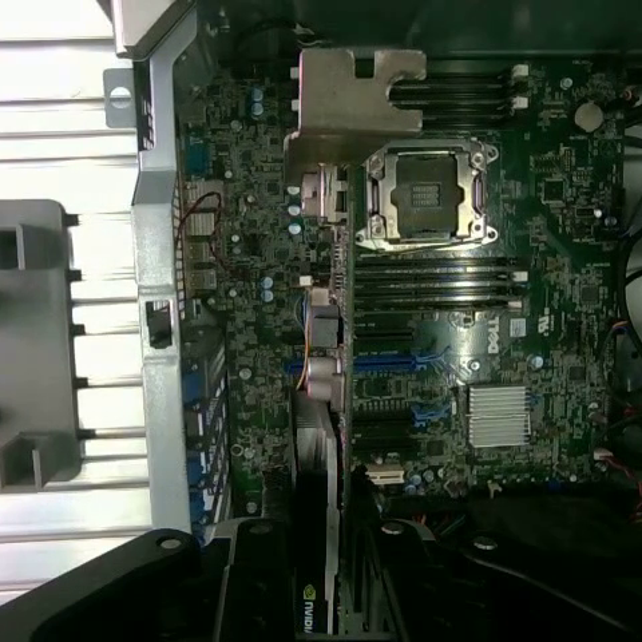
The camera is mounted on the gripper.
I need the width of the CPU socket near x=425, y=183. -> Looks like 82 mm.
